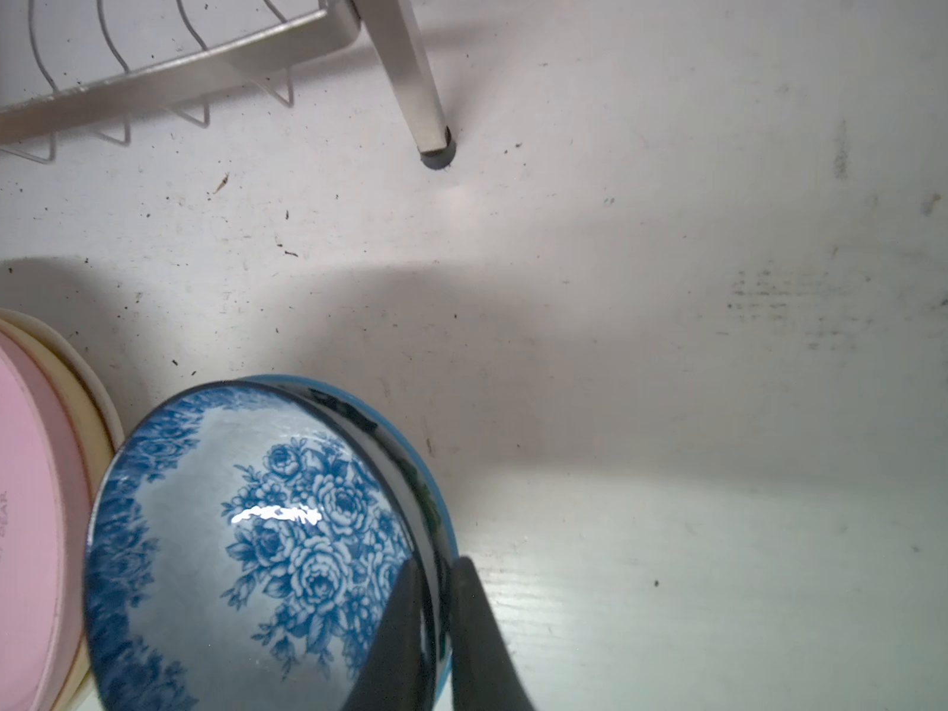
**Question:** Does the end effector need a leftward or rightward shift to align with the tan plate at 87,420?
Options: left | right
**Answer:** left

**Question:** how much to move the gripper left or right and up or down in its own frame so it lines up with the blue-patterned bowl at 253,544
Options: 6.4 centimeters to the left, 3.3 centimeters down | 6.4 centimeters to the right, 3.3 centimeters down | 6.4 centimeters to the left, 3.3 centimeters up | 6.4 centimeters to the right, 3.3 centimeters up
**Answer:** 6.4 centimeters to the left, 3.3 centimeters down

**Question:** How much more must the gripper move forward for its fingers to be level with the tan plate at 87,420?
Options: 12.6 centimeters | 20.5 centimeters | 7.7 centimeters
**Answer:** 7.7 centimeters

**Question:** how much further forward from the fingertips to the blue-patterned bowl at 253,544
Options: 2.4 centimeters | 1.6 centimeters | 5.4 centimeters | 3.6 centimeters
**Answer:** 3.6 centimeters

